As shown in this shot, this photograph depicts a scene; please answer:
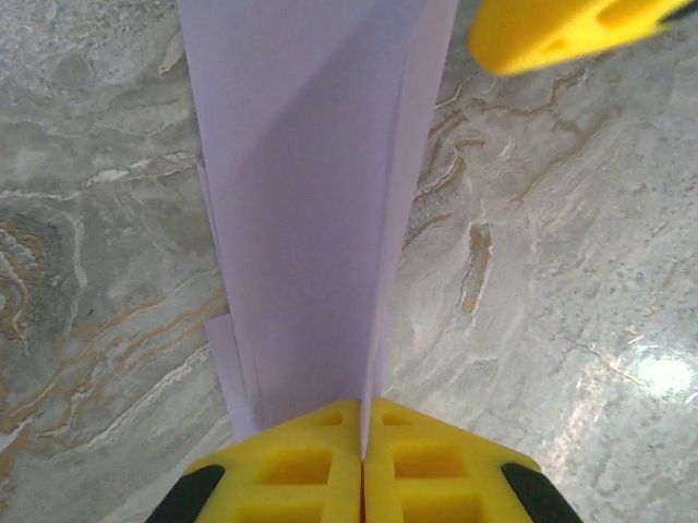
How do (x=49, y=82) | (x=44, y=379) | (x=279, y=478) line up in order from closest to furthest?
(x=279, y=478) < (x=44, y=379) < (x=49, y=82)

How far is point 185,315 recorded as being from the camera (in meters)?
0.102

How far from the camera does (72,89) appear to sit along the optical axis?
4.65 inches

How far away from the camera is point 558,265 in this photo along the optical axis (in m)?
0.111

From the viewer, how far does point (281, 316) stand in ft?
0.333

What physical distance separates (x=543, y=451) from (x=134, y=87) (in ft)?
0.466

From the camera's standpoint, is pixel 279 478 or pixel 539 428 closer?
pixel 279 478

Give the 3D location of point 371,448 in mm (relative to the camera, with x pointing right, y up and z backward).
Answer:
(3, -30, -68)

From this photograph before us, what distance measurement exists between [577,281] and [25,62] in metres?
0.163

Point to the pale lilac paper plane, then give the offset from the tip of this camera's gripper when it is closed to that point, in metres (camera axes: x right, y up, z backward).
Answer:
(305, 196), offset (-0.014, 0.052, -0.017)

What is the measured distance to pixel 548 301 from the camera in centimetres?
10.8

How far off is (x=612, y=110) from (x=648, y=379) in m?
0.077

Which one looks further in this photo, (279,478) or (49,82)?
(49,82)

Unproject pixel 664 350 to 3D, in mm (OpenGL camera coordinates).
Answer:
(78, -22, -106)

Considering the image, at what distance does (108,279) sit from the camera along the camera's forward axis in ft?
0.340

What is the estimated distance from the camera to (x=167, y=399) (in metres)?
0.096

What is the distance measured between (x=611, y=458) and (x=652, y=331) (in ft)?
0.109

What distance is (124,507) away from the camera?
9.0cm
